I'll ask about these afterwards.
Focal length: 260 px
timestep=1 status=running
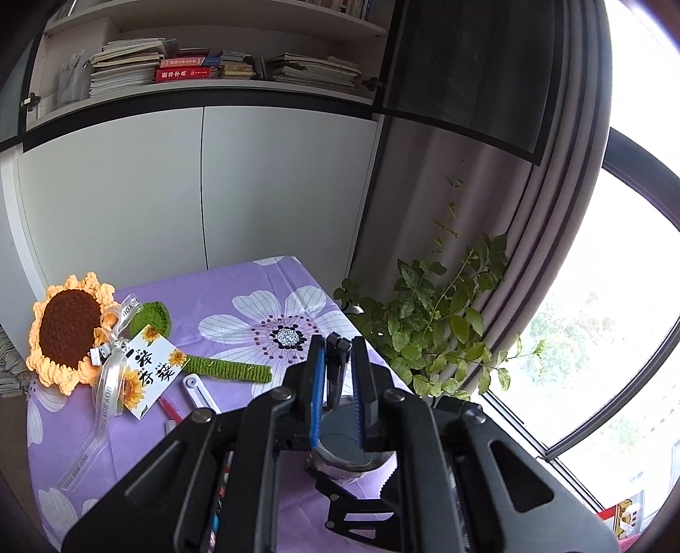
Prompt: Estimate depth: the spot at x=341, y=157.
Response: 73.2 centimetres

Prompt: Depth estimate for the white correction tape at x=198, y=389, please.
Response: 26.1 centimetres

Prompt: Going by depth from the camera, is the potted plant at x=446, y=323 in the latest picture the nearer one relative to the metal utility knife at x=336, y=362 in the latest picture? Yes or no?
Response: No

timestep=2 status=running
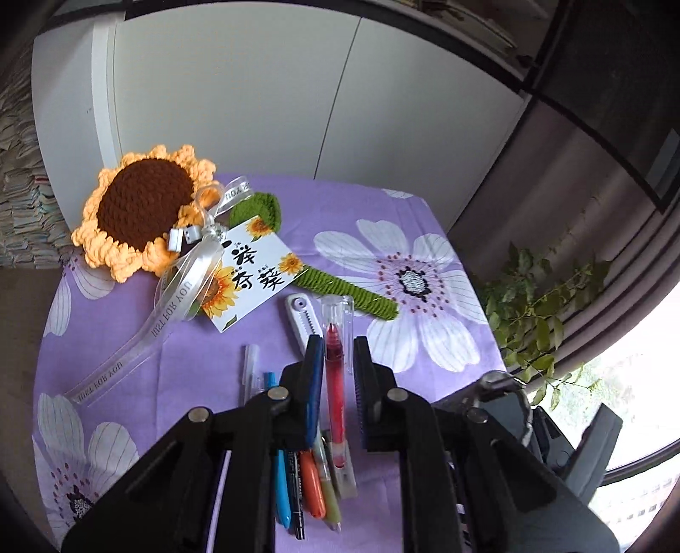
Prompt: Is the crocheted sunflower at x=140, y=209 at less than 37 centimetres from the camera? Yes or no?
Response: Yes

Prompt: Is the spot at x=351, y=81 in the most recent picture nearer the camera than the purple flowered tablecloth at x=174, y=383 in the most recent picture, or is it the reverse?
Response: The purple flowered tablecloth at x=174, y=383 in the most recent picture

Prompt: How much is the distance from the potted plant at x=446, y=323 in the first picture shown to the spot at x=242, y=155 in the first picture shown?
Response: 69.6 centimetres

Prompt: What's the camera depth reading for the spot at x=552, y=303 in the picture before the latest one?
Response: 68.5 centimetres

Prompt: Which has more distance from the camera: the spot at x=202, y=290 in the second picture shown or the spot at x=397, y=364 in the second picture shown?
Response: The spot at x=397, y=364 in the second picture shown

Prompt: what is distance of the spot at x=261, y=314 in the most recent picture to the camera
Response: 25.4 centimetres

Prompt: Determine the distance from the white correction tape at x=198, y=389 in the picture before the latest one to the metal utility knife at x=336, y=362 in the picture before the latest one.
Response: 24.1 centimetres

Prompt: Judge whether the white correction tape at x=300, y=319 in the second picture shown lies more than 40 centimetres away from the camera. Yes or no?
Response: No

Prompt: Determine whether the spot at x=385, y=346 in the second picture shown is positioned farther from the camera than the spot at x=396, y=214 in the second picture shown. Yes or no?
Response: No

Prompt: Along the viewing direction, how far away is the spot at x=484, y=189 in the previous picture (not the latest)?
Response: 59.3 centimetres

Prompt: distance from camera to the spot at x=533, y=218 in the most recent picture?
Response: 61.5 centimetres

